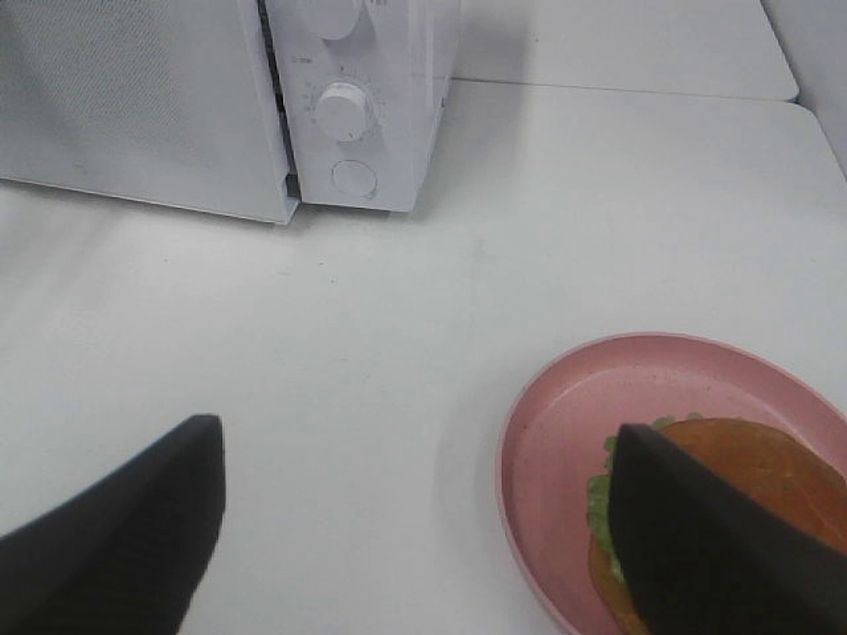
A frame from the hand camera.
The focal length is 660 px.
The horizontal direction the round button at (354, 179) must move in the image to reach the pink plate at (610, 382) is right.
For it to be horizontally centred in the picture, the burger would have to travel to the left.
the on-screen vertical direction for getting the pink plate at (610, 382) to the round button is up
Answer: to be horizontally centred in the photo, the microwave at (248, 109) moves right.
